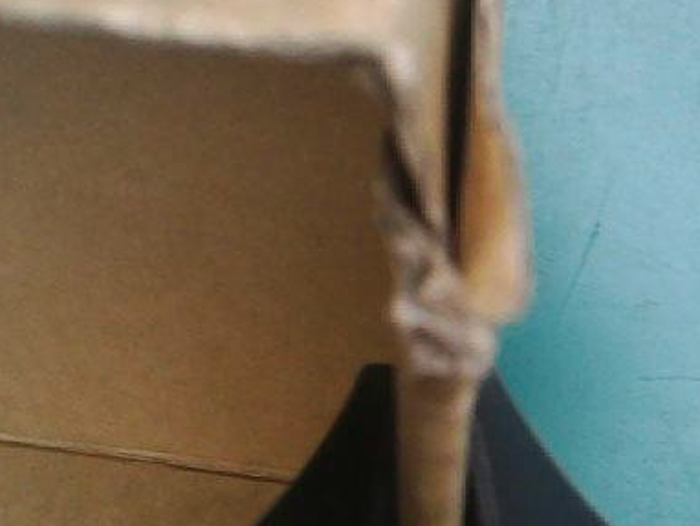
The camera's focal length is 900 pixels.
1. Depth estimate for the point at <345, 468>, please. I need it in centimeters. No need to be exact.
9 centimeters
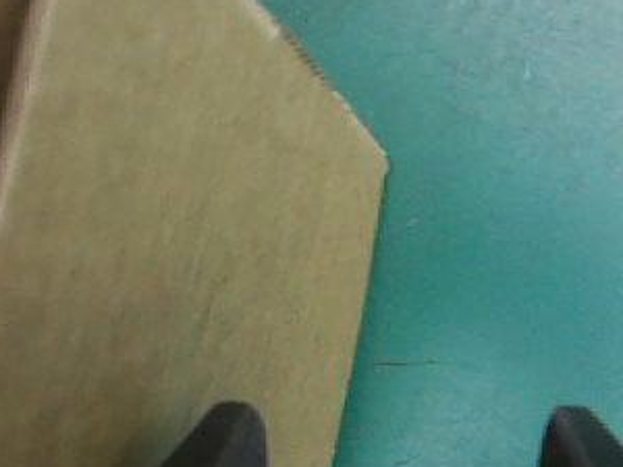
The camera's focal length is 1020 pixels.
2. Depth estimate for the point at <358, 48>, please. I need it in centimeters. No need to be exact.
25 centimeters
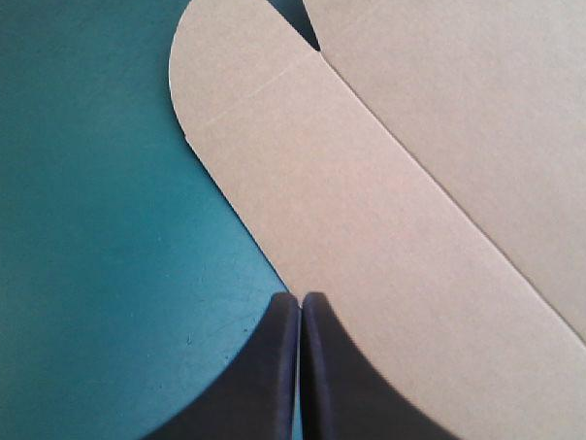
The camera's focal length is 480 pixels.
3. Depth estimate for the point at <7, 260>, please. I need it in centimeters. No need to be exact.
25 centimeters
